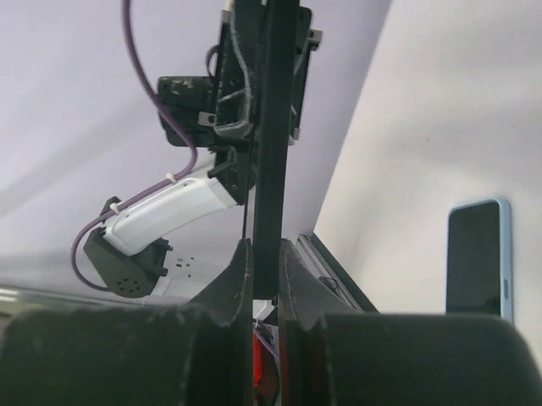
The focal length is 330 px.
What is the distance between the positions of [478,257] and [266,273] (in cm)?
32.6

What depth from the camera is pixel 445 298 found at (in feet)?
1.312

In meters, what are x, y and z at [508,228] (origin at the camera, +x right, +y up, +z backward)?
(0.246, -0.022, -0.341)

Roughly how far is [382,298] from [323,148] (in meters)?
0.454

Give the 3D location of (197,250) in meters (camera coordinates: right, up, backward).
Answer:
(-0.196, -0.115, -0.874)

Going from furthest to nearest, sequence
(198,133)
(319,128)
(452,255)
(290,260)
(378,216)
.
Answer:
(319,128) → (378,216) → (452,255) → (198,133) → (290,260)

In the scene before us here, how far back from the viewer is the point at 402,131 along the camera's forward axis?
0.566 meters

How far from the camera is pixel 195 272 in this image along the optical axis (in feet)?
1.662

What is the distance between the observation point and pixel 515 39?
389 millimetres

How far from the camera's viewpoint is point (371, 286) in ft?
1.810

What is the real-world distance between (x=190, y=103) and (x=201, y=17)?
0.509 meters

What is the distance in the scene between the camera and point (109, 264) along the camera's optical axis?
0.430 metres

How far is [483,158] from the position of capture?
15.42 inches

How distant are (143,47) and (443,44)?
0.582m

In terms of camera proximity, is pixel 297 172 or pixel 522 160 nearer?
pixel 522 160

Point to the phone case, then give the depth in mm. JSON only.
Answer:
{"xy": [271, 127], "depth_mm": 123}

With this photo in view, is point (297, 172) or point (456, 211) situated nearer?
point (456, 211)

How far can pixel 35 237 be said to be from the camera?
2.575 feet
